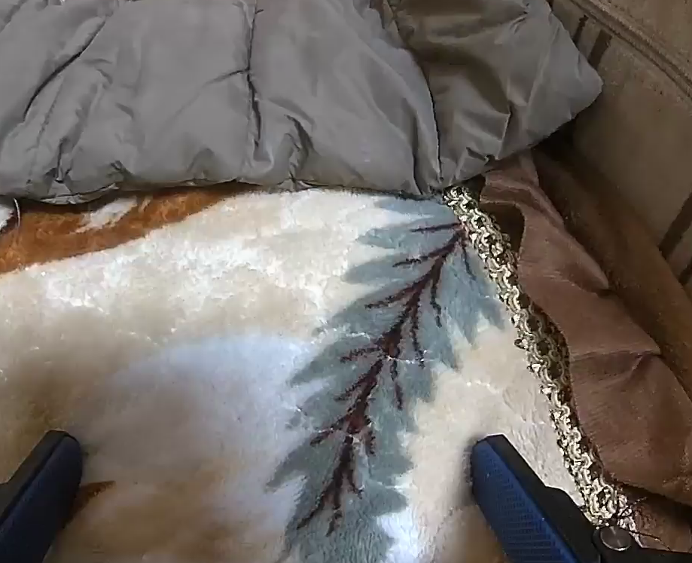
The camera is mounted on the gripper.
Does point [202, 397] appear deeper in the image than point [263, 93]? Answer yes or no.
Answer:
No
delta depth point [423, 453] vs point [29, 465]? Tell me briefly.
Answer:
Something like 0.036 meters.
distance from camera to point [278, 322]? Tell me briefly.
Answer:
The depth is 0.121 meters.
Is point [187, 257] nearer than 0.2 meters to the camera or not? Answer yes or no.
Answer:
Yes
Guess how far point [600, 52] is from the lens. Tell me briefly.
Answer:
About 0.146 meters.
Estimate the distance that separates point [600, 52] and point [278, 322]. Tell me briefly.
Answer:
Close to 0.159 meters.
